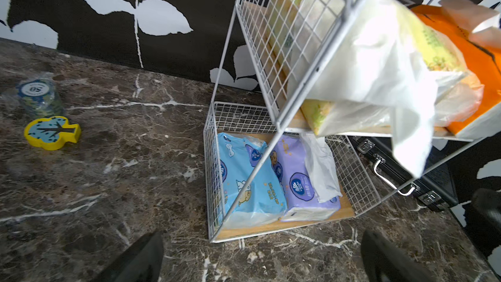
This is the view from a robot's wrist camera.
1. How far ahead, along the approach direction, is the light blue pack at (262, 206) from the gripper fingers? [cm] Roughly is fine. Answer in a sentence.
The forward distance from the fingertips along the gripper's axis to the light blue pack at (262, 206) is 15 centimeters.
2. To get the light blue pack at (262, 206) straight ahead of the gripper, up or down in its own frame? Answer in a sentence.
In the end effector's frame, pointing straight at the light blue pack at (262, 206) requires the gripper to move down.
